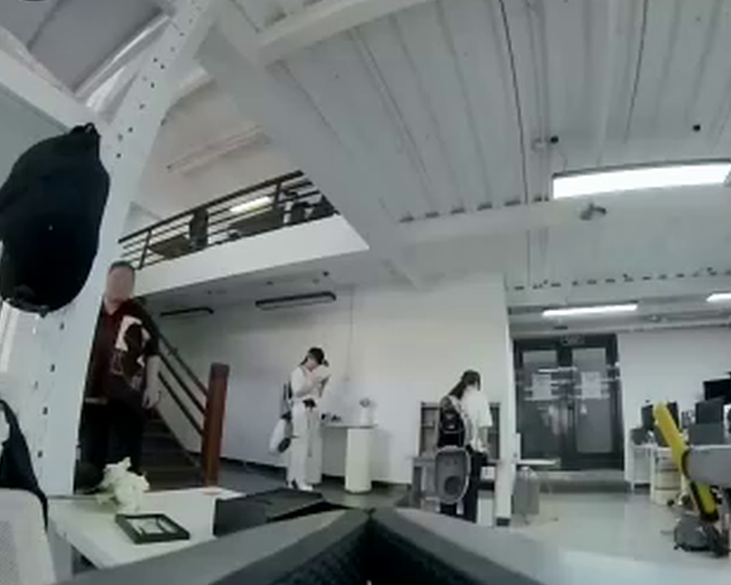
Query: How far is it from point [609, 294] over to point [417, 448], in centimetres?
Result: around 324.0 centimetres
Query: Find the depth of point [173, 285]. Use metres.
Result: around 4.436 metres
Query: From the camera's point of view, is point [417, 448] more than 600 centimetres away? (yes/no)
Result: no
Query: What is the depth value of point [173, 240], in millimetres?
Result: around 5058 millimetres
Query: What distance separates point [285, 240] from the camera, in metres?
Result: around 3.846 metres
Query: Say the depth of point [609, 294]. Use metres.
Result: around 4.190 metres
